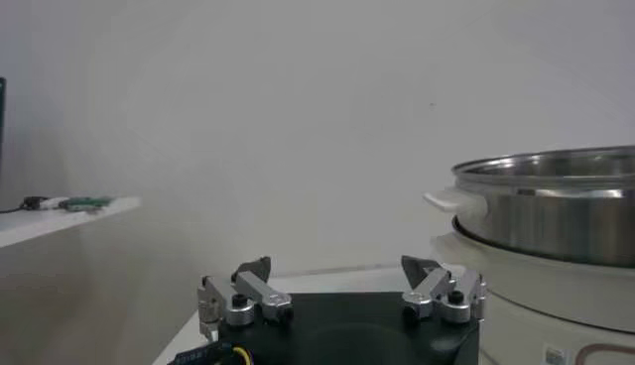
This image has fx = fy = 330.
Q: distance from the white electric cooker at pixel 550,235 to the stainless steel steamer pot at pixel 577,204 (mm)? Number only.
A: 34
